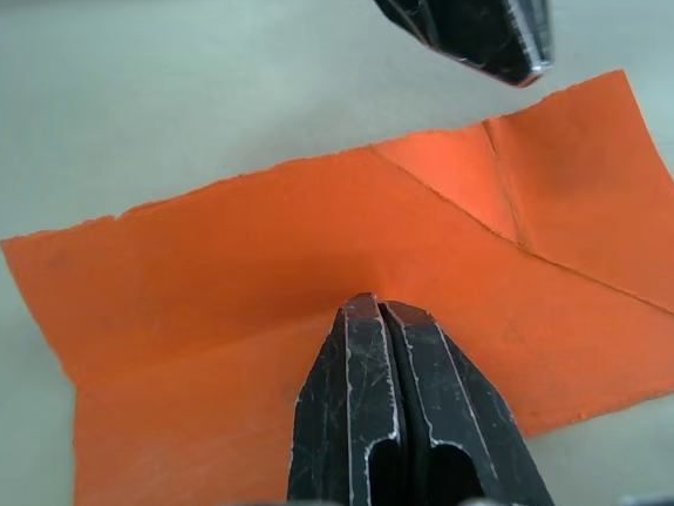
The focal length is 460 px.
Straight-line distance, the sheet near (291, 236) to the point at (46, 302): 5 centimeters.
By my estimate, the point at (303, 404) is 7 centimeters from the camera.
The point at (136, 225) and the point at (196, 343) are 3 centimeters apart.
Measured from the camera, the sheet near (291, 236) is 10 centimeters away.
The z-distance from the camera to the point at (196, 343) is 10 centimeters.
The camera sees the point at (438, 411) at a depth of 6 centimeters.
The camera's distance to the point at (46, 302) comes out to 10 centimeters.
